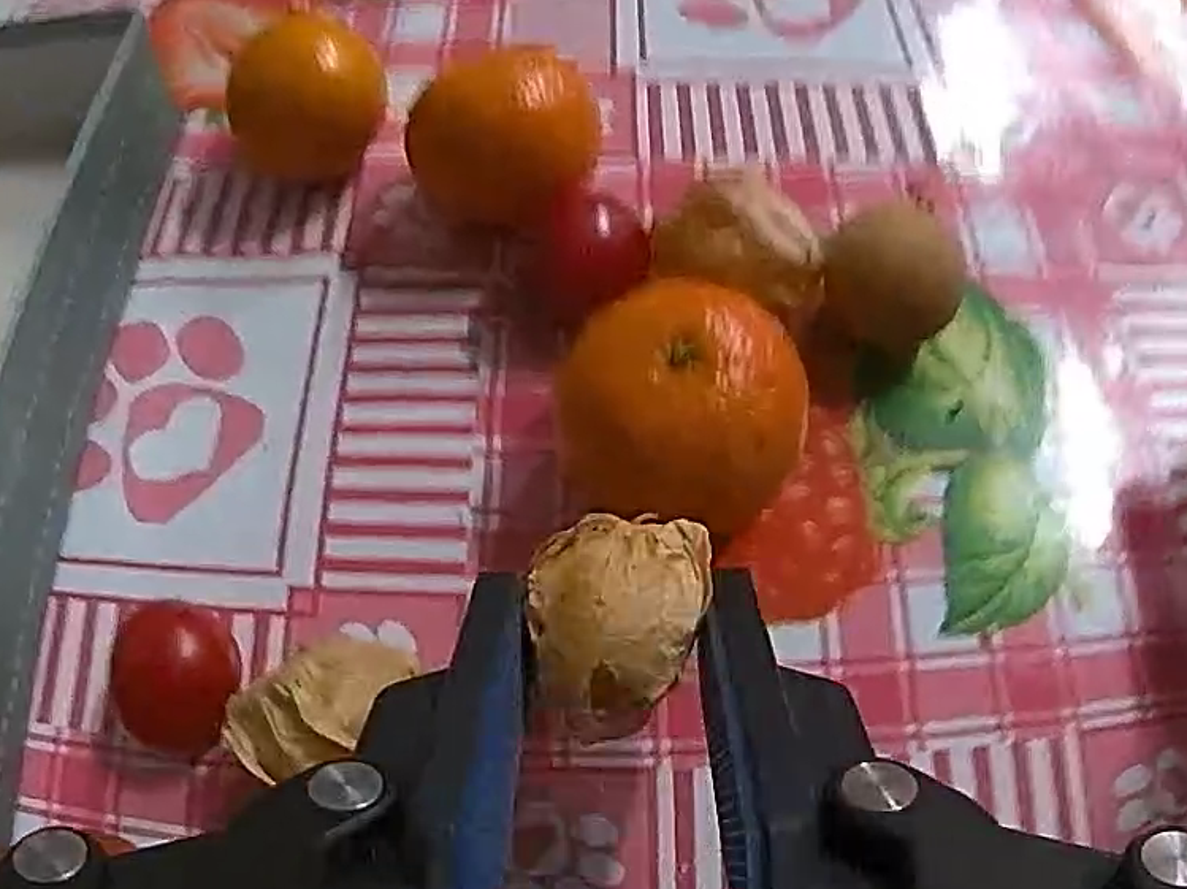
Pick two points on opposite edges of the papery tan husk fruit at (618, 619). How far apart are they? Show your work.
True size ~ 2.6 cm
Edge pixels: (618, 518), (618, 734)
Size in pixels = 734 - 518 = 216 px
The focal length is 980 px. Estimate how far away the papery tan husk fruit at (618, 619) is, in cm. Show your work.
Depth = focal length * true size / size in pixels = 980 * 2.6 / 216 = 11.8 cm
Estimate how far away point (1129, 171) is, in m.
0.20
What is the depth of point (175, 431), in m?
0.17
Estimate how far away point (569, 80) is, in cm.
17.8
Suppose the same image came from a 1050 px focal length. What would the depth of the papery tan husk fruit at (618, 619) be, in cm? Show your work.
Depth = focal length * true size / size in pixels = 1050 * 2.6 / 216 = 12.6 cm
